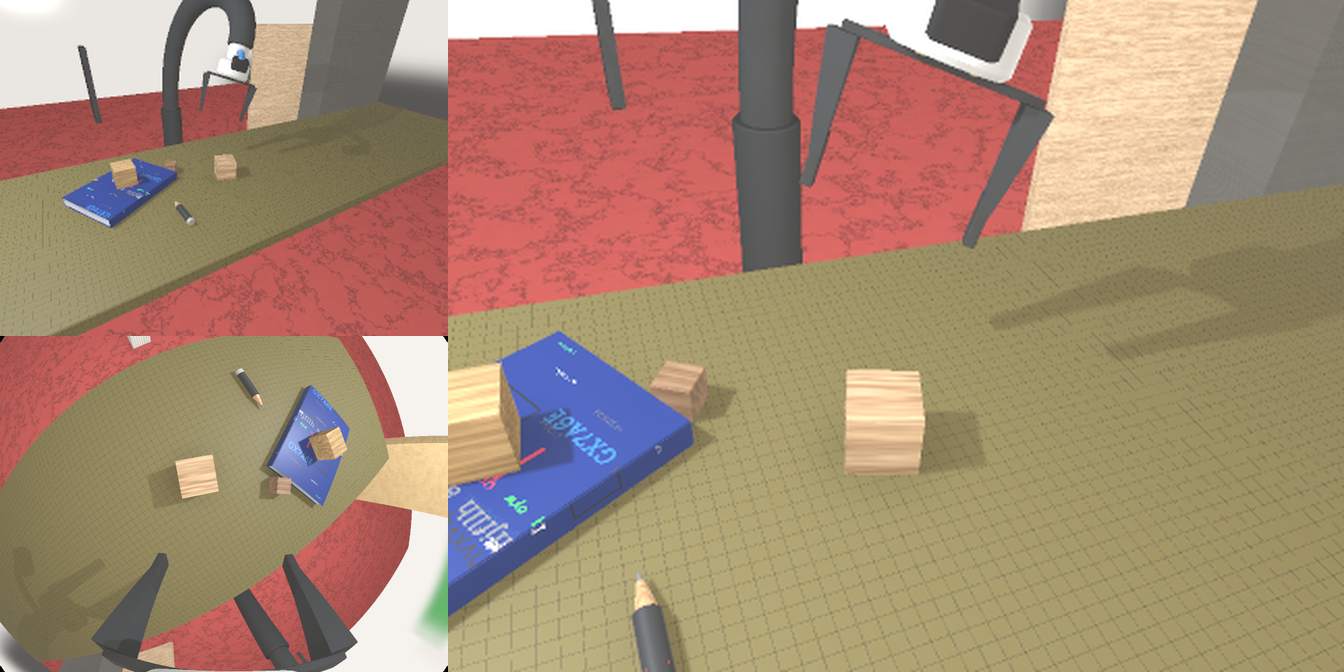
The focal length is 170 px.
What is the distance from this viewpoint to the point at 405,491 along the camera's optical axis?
2.790 feet

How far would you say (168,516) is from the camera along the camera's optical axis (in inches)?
10.72

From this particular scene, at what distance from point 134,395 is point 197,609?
0.427 meters

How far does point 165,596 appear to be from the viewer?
0.291 meters

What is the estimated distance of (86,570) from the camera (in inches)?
9.51

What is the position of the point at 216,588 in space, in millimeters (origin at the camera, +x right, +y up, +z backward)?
(-16, -168, -315)

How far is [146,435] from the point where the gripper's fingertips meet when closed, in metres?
0.227

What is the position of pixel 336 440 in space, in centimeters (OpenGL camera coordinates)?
(21.0, 11.9, -25.6)

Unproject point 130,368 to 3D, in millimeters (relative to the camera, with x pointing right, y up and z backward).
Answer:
(-170, 246, -210)

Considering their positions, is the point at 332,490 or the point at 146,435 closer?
the point at 146,435

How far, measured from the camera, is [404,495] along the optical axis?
0.868 meters

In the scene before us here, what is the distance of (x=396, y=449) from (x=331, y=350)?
43.44 inches

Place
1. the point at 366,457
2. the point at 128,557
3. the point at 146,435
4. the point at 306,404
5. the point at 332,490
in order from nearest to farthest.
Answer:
the point at 146,435 < the point at 128,557 < the point at 306,404 < the point at 332,490 < the point at 366,457

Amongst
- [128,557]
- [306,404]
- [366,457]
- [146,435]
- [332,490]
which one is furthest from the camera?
[366,457]

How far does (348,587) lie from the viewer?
193.3cm

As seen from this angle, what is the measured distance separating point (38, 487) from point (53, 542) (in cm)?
11.2

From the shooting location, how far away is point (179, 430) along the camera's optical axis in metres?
0.256

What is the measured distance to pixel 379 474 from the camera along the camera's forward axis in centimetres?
106.3

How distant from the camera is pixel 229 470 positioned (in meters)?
0.287

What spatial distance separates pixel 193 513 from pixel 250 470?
122 mm

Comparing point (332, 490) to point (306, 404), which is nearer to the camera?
point (306, 404)

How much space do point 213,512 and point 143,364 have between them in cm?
30.4

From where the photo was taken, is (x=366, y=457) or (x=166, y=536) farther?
(x=366, y=457)

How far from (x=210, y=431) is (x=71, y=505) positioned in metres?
0.283

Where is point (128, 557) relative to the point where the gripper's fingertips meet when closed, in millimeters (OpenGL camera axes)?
(-172, -44, -114)

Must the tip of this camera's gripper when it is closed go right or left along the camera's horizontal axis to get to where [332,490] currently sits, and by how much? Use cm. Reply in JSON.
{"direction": "right", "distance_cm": 26.2}

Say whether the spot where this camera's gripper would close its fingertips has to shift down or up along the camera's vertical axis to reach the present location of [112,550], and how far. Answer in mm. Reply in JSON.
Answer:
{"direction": "down", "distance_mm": 30}
